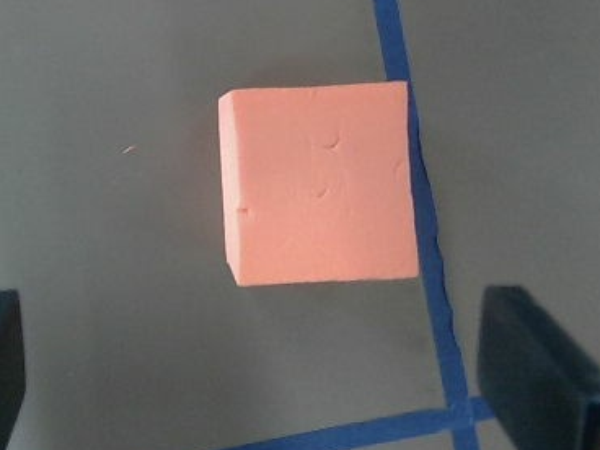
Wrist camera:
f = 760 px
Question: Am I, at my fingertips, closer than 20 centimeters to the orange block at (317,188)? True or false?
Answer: true

